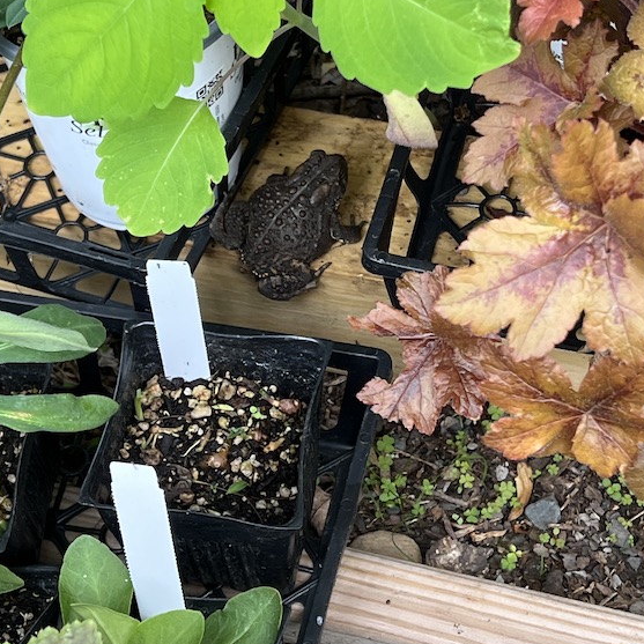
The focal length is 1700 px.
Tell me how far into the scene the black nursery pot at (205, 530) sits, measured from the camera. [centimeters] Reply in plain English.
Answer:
The estimated depth of the black nursery pot at (205, 530) from the camera is 78.4 centimeters.
